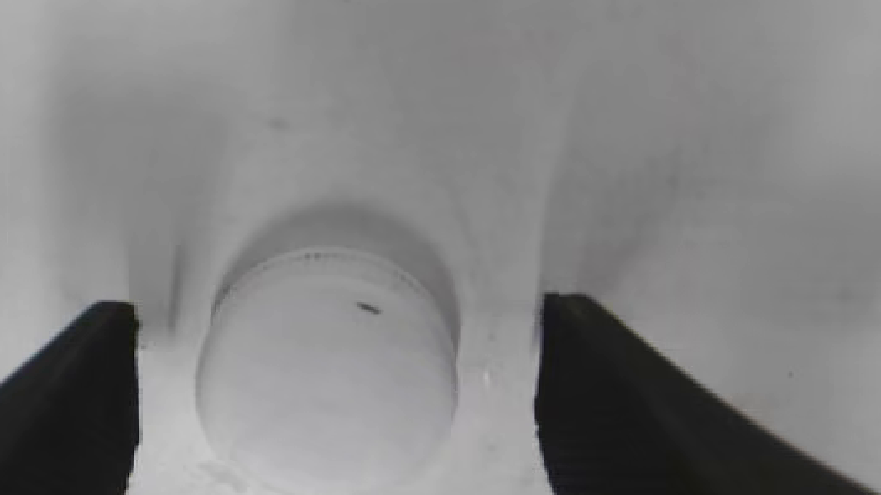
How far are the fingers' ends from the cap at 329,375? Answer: Estimated at 0.4 centimeters.
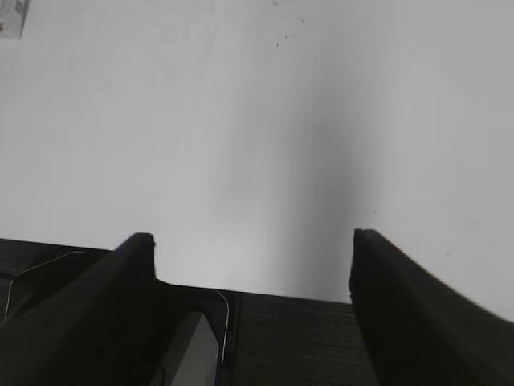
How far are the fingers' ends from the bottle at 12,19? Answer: Estimated at 34.7 centimeters.
